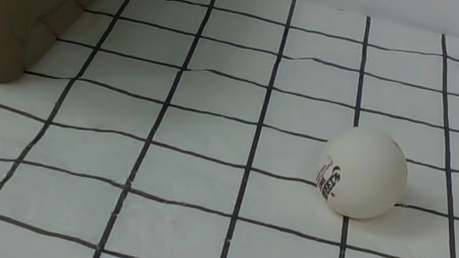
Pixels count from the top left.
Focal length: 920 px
Compared to 1.6cm, is the table tennis ball at (361, 180) wider? Answer yes or no. Answer: Yes.
Depth to the table tennis ball at (361, 180), please. Answer: Approx. 40cm.
